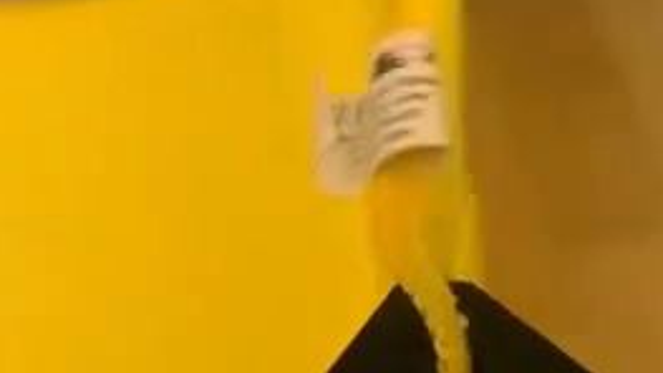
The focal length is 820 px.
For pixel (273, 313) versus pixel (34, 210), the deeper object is pixel (34, 210).
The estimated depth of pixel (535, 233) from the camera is 28 cm.
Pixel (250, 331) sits 28 cm from the camera.
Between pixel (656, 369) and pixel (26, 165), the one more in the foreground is pixel (656, 369).
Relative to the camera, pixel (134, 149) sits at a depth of 35 cm.
